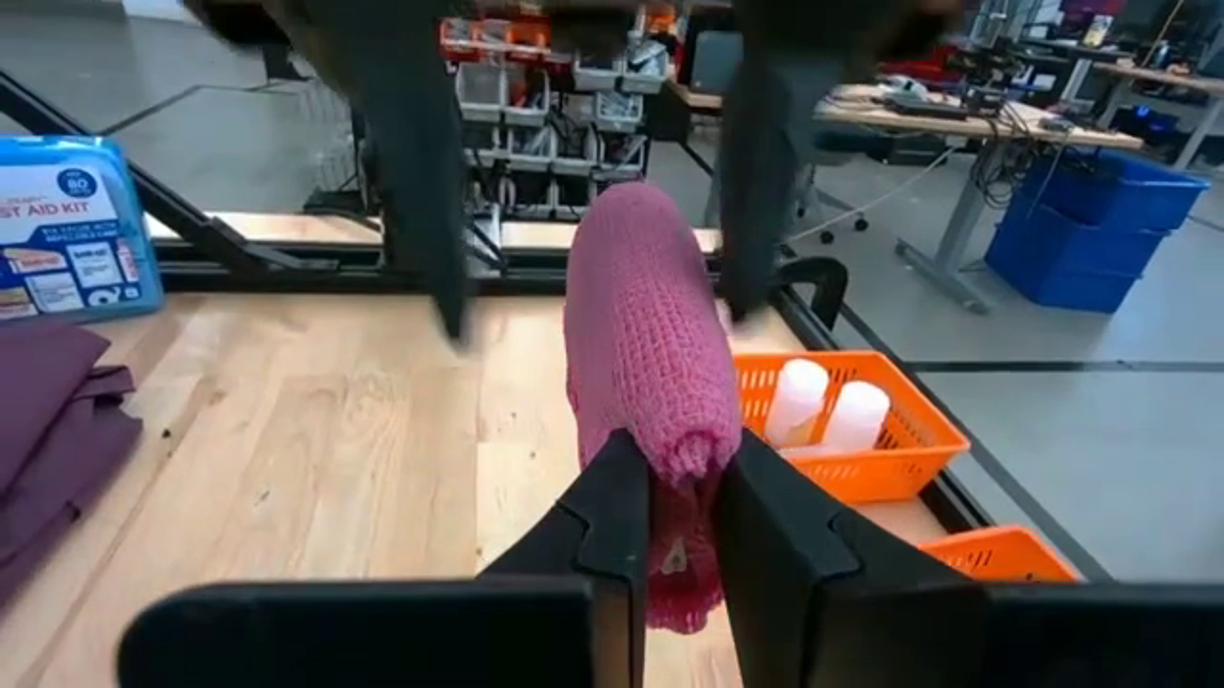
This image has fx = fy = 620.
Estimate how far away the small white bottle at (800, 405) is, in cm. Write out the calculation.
Real span ≈ 3.3 cm
Endpoints: (772, 398), (819, 411)
Span in the image = sqrt((819 - 772)^2 + (411 - 398)^2) = 49 px
Distance = focal length * real span / span in the image = 620 * 3.3 / 49 = 41.8 cm
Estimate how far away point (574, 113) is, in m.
2.198
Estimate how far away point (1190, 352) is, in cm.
258.1
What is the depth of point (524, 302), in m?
0.596
